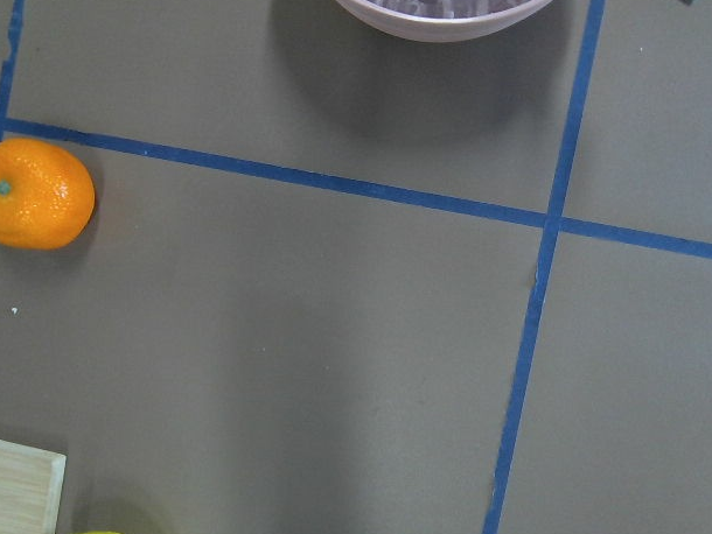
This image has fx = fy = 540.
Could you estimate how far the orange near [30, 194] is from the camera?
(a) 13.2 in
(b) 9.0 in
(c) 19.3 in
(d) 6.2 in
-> a
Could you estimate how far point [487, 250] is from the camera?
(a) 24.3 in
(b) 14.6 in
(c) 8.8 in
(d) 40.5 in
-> b
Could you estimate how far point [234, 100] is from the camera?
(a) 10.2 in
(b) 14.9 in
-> b
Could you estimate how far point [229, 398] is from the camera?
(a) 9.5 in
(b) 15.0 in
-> b
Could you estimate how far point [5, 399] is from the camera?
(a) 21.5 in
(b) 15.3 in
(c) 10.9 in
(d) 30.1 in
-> b
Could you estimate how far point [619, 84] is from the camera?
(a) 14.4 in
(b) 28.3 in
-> a
